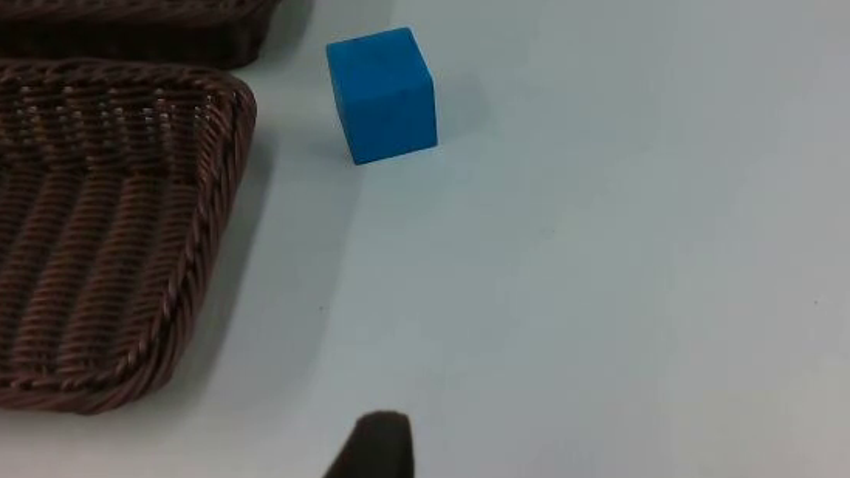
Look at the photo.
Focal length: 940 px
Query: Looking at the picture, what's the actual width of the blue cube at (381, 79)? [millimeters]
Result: Around 52 mm, I'd say.
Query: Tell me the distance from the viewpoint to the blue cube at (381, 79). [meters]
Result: Roughly 0.496 m from the viewpoint.
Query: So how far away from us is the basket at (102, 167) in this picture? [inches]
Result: Somewhere near 20.1 in.
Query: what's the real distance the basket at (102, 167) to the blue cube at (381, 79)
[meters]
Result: The distance is about 0.158 m.
